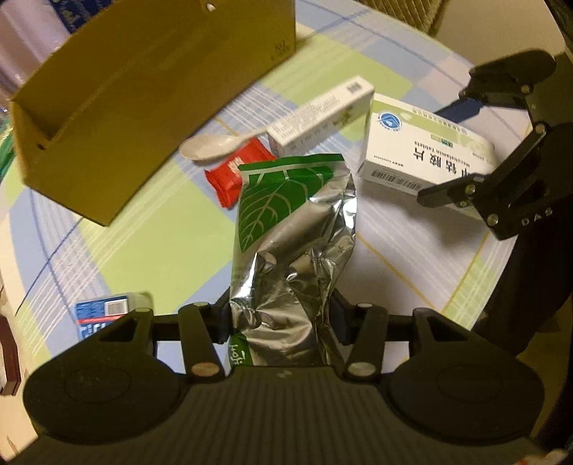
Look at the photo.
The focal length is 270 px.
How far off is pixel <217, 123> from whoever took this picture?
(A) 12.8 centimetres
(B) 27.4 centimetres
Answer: (B)
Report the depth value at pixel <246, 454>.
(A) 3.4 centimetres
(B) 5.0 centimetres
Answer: (A)
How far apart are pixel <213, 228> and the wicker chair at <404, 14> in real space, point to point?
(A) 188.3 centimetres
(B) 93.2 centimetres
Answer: (B)
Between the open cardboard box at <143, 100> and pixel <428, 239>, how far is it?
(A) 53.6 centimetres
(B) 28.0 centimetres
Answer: (B)
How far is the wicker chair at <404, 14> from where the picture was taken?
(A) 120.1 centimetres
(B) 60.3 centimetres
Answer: (B)
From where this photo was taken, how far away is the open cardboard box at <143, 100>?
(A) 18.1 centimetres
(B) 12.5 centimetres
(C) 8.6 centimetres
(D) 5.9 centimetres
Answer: (A)
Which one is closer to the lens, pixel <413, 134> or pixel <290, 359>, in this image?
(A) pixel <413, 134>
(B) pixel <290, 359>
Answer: (B)
